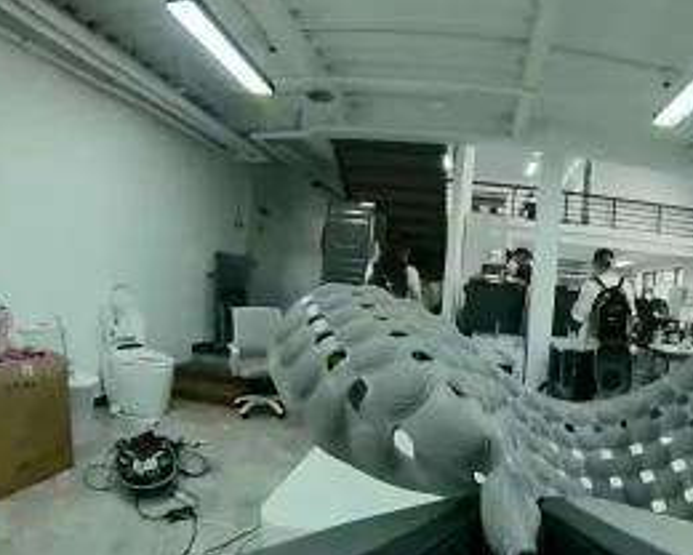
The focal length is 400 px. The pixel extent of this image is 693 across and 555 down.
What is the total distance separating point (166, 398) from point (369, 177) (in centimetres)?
302.5

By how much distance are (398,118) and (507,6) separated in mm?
1842

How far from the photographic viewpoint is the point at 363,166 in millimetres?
4632

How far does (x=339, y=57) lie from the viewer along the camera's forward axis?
3.07 metres

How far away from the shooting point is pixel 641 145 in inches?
122.94

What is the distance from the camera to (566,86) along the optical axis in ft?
8.77

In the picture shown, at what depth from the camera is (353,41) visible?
281.3 cm

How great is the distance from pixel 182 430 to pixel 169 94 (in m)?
2.51

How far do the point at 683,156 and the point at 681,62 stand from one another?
1611 mm

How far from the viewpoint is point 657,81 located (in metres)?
2.17

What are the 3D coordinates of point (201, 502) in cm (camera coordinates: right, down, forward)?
(-81.7, 111.5, 202.5)

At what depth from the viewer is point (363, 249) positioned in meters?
4.12

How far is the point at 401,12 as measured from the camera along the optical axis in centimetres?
236.3

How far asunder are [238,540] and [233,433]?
4.553ft

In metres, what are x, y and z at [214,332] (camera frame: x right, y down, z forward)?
(-1.529, 0.605, 4.899)

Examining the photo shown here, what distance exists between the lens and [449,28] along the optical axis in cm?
240.0

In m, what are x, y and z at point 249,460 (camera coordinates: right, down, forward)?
(-0.674, 1.136, 2.586)
